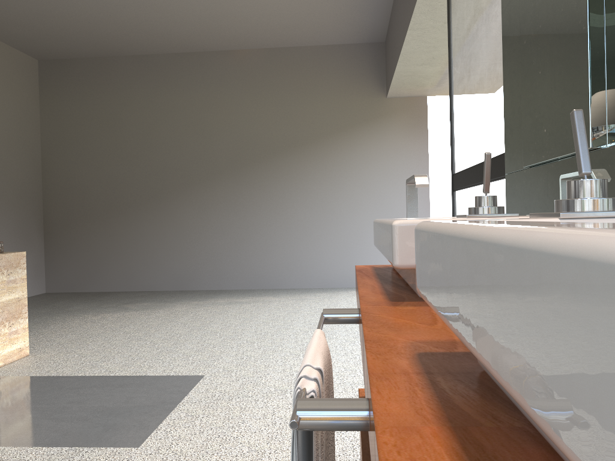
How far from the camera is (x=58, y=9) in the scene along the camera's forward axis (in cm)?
527

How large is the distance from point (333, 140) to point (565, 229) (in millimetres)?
6453

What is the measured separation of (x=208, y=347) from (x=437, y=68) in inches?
137

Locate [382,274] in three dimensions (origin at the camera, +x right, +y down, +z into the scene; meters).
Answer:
(0.20, 0.13, 1.43)

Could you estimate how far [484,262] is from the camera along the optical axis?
0.30 meters

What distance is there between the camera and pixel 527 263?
0.23 meters

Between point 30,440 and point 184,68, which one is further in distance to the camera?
point 184,68

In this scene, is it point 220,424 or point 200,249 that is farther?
point 200,249

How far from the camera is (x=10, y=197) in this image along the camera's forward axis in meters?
6.22

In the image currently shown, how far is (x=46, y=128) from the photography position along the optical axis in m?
6.86

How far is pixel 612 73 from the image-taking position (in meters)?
1.01

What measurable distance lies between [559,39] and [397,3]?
411 centimetres

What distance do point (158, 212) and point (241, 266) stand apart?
1251mm

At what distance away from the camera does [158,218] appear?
6.76 m

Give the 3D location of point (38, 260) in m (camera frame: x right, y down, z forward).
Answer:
(-3.41, 0.45, 6.75)

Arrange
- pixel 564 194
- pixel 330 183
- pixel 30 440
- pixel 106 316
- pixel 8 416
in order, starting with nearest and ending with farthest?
1. pixel 564 194
2. pixel 30 440
3. pixel 8 416
4. pixel 106 316
5. pixel 330 183

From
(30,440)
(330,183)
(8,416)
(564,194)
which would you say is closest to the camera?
(564,194)

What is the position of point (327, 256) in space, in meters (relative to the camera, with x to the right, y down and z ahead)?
(0.24, 0.38, 6.59)

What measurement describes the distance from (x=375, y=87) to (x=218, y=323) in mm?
3587

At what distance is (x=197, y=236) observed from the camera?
672 centimetres

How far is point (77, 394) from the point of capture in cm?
271

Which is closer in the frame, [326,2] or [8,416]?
[8,416]

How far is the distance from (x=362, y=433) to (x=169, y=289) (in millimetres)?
5718
